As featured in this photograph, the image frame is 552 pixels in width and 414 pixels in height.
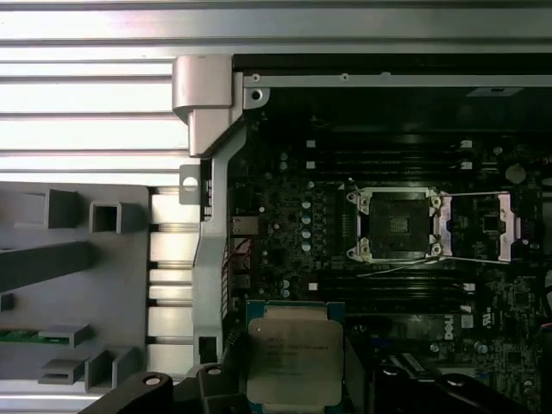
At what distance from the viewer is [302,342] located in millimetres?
153

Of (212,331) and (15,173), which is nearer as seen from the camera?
(212,331)

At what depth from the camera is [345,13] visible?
365mm

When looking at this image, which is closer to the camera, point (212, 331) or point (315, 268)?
point (212, 331)

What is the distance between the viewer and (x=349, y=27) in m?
0.364

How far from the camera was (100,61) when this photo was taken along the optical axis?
1.188 ft

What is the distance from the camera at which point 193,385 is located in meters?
0.107

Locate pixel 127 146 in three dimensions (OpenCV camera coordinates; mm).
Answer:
(-157, -70, 361)

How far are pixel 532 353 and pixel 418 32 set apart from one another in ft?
1.144

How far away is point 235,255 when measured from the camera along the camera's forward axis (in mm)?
321

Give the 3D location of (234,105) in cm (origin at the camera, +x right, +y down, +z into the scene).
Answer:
(-2.3, -6.0, 19.4)

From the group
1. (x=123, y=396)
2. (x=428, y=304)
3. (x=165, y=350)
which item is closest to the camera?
(x=123, y=396)

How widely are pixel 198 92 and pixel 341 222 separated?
0.653 ft

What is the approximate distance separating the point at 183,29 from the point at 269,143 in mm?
157

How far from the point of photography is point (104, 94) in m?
0.361

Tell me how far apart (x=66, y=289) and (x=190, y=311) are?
13.2 centimetres

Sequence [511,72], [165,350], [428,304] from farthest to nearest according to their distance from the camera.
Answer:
1. [165,350]
2. [428,304]
3. [511,72]

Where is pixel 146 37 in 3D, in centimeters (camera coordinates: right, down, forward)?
(-13.7, -18.6, 36.1)

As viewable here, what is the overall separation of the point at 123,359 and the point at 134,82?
0.925 ft

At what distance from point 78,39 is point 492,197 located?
0.462 metres

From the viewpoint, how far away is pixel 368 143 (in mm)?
338

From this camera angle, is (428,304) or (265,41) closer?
(428,304)

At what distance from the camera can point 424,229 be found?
0.335 m
